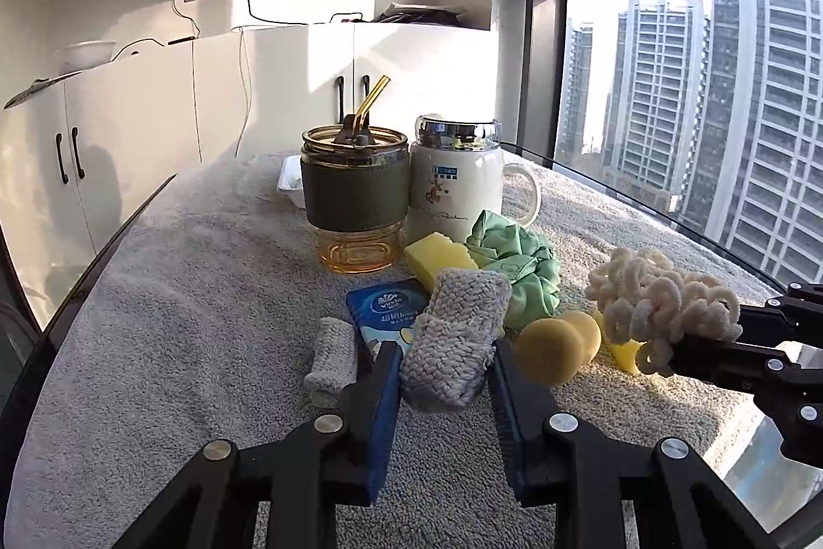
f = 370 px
Set the gripper width for the grey knitted cloth at pixel <447, 360>: how wide is it? Tell me briefly. Around 2.7cm, I'd say.
Which of these two is further from the camera: the mug, the grey knitted cloth at pixel <447, 360>? Tell me briefly. Looks like the mug.
What's the depth to the blue tissue pack? Answer in a sentence. That's 21.8cm.
